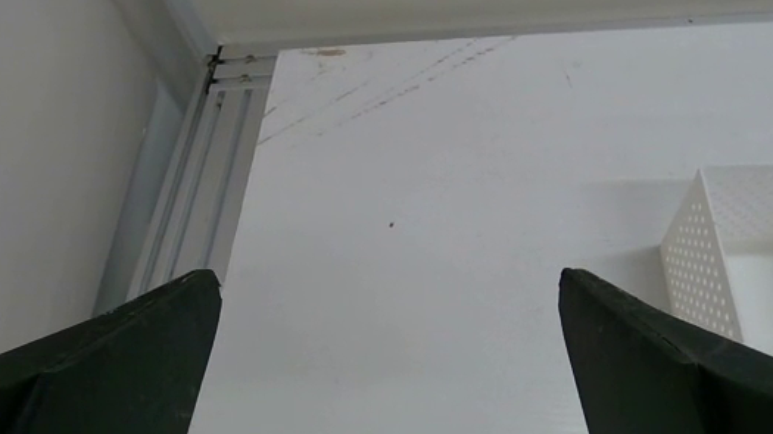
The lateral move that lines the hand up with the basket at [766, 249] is twenty-seven centimetres right.
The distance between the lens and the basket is forty-two centimetres.
